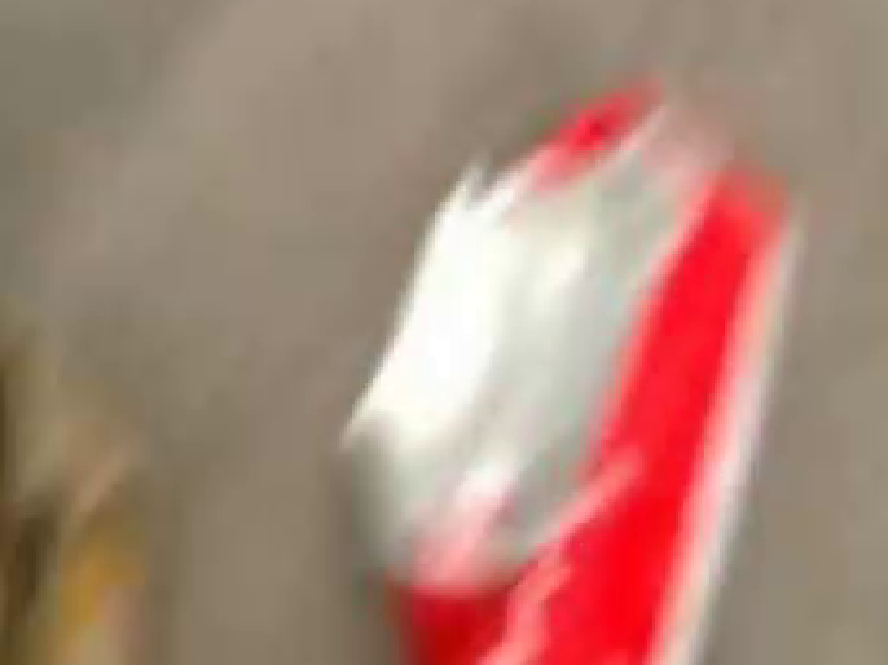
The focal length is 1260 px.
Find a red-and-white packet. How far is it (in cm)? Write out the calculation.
Pixel: (552, 428)
Endpoints: (351, 423), (731, 525)
Apparent size = √((731 - 351)² + (525 - 423)²) = 393 px
True size ≈ 10.4 cm
Depth = focal length · true size / apparent size = 1260 · 10.4 / 393 = 33.3 cm
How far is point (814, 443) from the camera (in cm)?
36.7
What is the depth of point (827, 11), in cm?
40.1
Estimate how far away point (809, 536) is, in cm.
36.0
